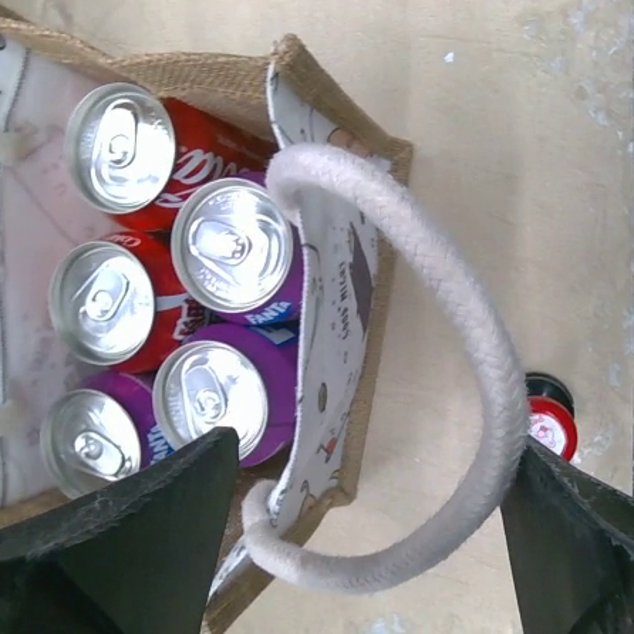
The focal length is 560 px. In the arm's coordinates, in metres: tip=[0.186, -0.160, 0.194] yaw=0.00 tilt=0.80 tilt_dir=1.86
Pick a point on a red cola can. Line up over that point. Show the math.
Red cola can: pixel (122, 312)
Spot straight below the gripper: (467, 366)
Offset right in the picture ≈ -0.132 m
Offset up in the picture ≈ 0.032 m
Picture right, in the arm's axes = (cos(yaw), sin(yaw)) = (cos(0.00), sin(0.00)) = (1.000, 0.000)
Picture up, in the arm's axes = (-sin(yaw), cos(yaw)) = (0.000, 1.000)
Move = offset right * picture right + offset up * picture up = -0.132 * (1.000, 0.000) + 0.032 * (0.000, 1.000) = (-0.132, 0.032) m
New position = tip + move = (0.186, -0.160) + (-0.132, 0.032) = (0.054, -0.128) m
Distance to move = sqrt((-0.132)^2 + 0.032^2) = 0.136 m
Lined up already (within 0.02 m)? 0.136 >= 0.02, so no
